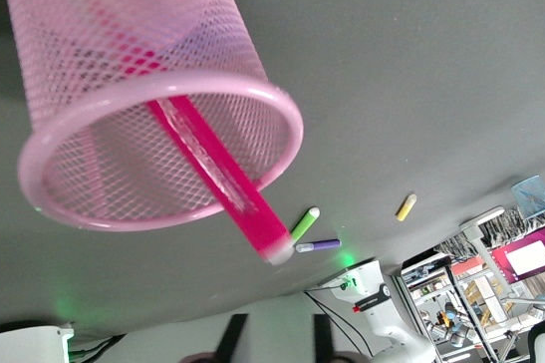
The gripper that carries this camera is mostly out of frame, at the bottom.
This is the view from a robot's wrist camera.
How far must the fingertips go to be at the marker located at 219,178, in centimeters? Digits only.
8.4
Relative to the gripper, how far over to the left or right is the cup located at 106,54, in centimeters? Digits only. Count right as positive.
-4.2
